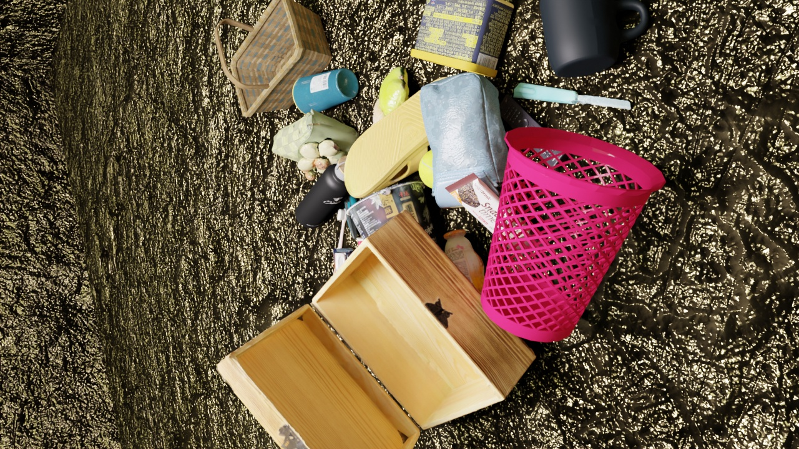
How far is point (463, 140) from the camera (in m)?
0.770
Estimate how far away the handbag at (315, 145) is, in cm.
112.0
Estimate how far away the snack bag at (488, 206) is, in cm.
79.5
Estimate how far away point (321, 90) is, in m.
1.077
